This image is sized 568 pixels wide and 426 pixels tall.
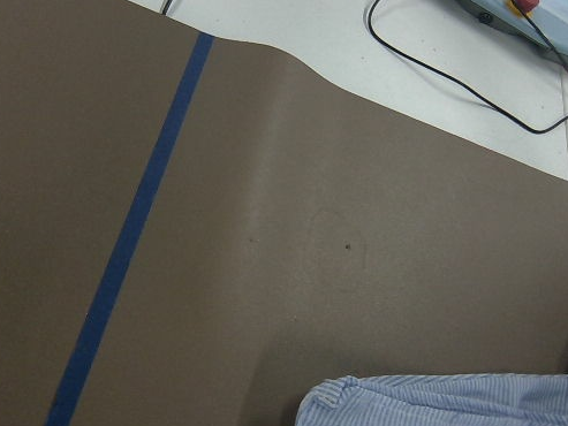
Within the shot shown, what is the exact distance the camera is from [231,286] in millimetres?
282

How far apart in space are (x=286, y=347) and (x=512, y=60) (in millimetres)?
510

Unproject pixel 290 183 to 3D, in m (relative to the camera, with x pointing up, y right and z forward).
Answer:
(0.018, 0.004, 0.322)

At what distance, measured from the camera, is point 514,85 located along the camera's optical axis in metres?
0.613

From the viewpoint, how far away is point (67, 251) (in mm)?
260

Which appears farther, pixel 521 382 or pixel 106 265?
pixel 521 382

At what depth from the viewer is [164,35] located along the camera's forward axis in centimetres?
33.5

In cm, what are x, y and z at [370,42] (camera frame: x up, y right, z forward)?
(18.0, 9.1, 56.0)

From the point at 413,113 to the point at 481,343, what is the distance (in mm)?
279

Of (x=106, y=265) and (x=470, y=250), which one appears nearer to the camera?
(x=106, y=265)

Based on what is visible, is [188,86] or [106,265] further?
[188,86]

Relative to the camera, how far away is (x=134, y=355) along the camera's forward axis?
9.90 inches

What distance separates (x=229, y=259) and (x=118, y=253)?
0.190 ft

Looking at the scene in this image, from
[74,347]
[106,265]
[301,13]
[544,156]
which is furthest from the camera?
[544,156]

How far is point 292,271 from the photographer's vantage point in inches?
11.75

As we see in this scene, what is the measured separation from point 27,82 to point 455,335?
0.282 m

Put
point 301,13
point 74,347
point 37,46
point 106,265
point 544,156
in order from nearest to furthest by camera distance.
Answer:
point 74,347 → point 106,265 → point 37,46 → point 301,13 → point 544,156

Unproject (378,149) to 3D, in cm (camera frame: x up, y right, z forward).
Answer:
(4.3, 6.3, 35.8)

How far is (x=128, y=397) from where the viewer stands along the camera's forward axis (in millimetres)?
243

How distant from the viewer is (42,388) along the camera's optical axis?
0.763 feet

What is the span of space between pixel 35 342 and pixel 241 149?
15.2 cm

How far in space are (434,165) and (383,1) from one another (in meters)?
0.305

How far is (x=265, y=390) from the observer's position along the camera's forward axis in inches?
10.47
